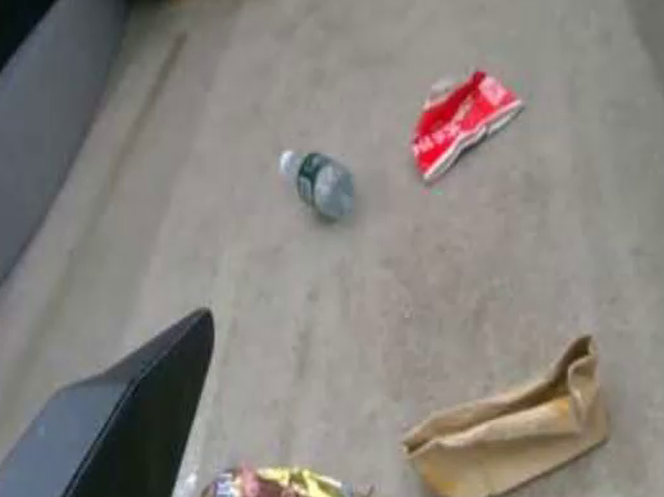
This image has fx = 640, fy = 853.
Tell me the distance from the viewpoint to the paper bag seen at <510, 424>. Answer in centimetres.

Around 55 cm.

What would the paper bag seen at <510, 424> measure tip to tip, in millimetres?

Maybe 168 mm.

